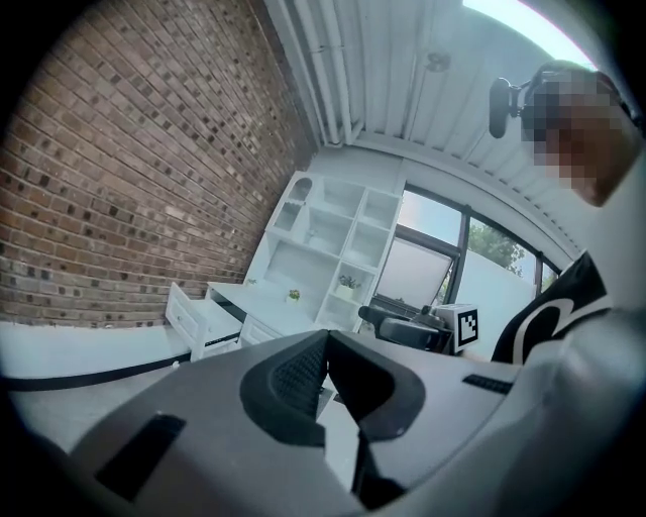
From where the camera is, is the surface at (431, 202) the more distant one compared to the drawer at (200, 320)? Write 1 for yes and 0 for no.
1
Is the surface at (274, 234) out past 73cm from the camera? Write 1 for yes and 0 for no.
1
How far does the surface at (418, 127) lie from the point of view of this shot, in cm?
122cm
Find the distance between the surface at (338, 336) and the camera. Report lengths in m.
0.10m
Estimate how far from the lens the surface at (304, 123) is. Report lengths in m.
1.28m
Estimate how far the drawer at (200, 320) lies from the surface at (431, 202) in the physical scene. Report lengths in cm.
247cm
